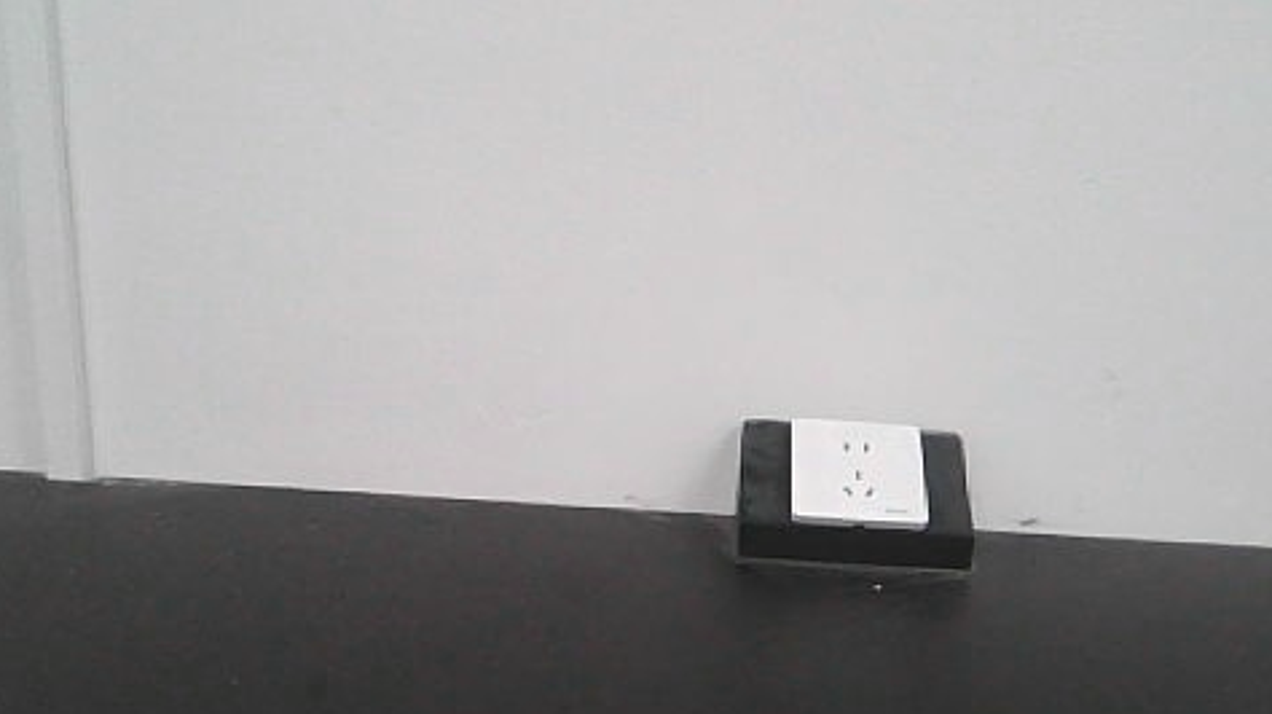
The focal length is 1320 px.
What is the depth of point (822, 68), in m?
0.81
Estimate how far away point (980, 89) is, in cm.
81.8
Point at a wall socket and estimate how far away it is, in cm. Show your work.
Pixel: (857, 471)
Endpoints: (792, 473), (924, 473)
Size in the image = 924 - 792 = 132 px
Real size ≈ 8.5 cm
Distance = focal length × real size / size in the image = 1320 × 8.5 / 132 = 85.0 cm
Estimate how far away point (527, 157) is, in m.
0.82
